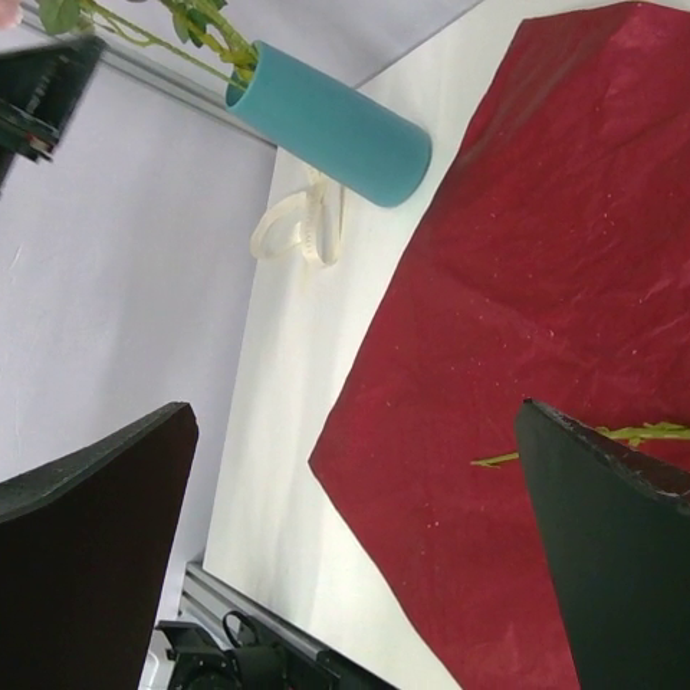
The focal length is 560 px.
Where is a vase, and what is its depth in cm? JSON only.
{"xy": [305, 111], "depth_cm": 53.6}
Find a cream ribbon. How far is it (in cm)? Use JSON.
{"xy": [318, 233], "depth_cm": 76.9}
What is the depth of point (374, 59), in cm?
76.7
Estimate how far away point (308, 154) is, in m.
0.578
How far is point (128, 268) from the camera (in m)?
0.833
